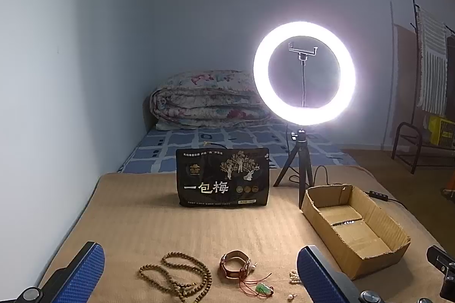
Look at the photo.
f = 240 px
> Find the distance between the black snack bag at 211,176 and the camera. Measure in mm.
Maybe 591mm.
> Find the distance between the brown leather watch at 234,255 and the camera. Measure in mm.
Maybe 441mm.
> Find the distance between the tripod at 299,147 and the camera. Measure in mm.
Maybe 577mm.
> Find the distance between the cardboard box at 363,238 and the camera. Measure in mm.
Maybe 435mm.
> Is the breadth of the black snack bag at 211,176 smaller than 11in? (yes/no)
yes
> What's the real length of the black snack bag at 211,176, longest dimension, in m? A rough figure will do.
0.23m end to end.
